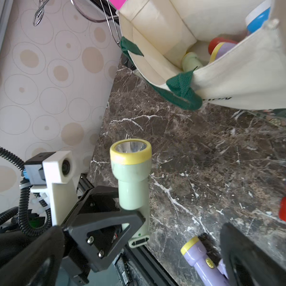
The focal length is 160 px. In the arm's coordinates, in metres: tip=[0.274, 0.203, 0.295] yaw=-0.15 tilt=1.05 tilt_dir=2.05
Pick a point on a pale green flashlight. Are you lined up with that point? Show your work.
Pale green flashlight: at (132, 178)
Going straight down, the gripper lands at: (257, 211)
Offset right in the picture ≈ -0.054 m
Offset up in the picture ≈ 0.037 m
Picture right, in the arm's axes = (cos(yaw), sin(yaw)) = (cos(-0.15), sin(-0.15)) = (0.989, -0.149)
Picture up, in the arm's axes = (-sin(yaw), cos(yaw)) = (0.149, 0.989)
Move = offset right × picture right + offset up × picture up = -0.054 × (0.989, -0.149) + 0.037 × (0.149, 0.989) = (-0.048, 0.045) m
Goal = tip + move = (0.274, 0.203) + (-0.048, 0.045) = (0.226, 0.248) m
Length of the move = √((-0.048)² + 0.045²) = 0.066 m
Lined up (within 0.02 m)? 0.066 ≥ 0.02, so no
